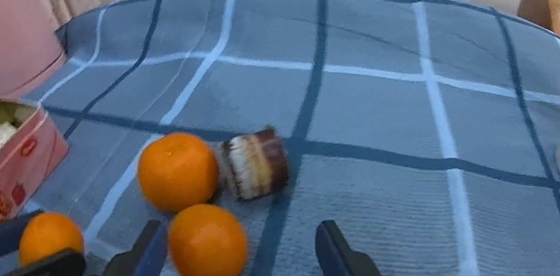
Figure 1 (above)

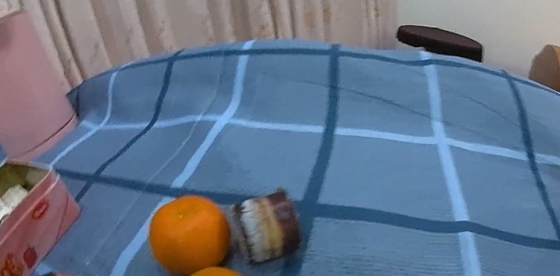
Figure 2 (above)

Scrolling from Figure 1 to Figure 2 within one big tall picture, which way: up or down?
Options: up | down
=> up
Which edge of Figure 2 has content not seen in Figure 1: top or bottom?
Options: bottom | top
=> top
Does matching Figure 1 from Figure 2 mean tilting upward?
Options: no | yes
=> no
